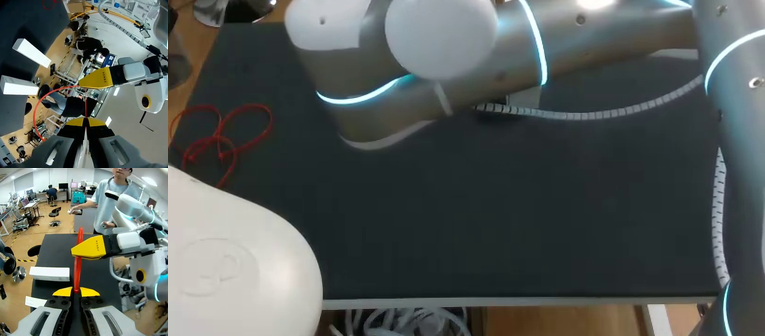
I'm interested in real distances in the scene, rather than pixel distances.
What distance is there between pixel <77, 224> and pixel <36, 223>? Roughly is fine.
Looks like 5 feet.
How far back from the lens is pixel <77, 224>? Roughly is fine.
Looks like 6 feet.
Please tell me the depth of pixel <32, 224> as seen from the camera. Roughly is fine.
7 feet from the camera.
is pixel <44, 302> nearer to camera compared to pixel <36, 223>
yes
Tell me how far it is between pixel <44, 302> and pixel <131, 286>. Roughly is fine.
roughly 4 feet
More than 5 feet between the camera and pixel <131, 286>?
no
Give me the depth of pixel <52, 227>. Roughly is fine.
Roughly 7 feet from the viewpoint.
